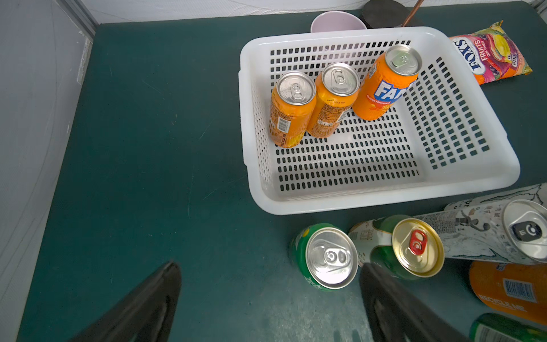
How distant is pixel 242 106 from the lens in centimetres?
26.6

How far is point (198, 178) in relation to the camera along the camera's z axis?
33.9 centimetres

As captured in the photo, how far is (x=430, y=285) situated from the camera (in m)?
0.289

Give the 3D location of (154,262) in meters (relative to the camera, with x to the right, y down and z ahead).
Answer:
(-0.178, 0.141, 0.294)

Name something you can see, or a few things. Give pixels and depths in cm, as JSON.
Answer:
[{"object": "pink cup", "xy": [337, 22], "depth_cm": 40.3}, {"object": "candy bag", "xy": [491, 53], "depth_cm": 39.9}]

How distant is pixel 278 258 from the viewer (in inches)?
11.75

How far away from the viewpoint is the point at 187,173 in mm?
342

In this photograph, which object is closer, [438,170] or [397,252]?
[397,252]

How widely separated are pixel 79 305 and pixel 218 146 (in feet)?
0.967

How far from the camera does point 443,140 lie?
0.319 m

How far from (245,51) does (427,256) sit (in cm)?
34.1

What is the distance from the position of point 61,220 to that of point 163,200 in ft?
0.536

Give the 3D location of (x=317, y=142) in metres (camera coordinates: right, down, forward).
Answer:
(0.089, -0.040, 0.364)

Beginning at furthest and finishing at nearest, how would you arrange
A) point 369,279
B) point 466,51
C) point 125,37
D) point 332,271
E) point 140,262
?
point 125,37 > point 466,51 > point 140,262 > point 332,271 > point 369,279

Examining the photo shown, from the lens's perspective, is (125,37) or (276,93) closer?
(276,93)

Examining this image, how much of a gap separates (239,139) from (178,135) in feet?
0.387

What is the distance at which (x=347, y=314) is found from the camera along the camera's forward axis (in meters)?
0.276

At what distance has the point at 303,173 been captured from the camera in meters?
0.341
